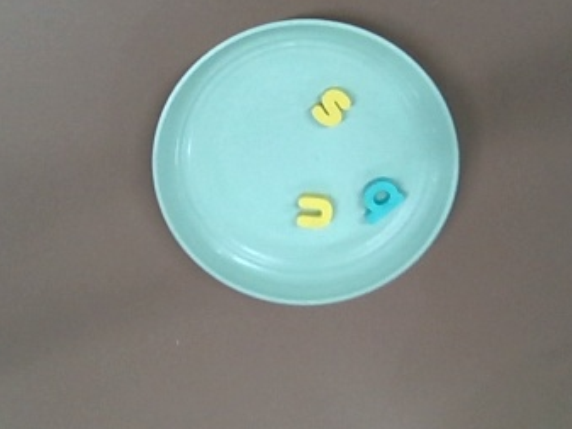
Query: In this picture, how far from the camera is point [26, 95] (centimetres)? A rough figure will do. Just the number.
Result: 43
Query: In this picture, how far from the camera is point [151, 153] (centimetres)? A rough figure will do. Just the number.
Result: 45
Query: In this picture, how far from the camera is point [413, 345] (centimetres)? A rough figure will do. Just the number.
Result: 51
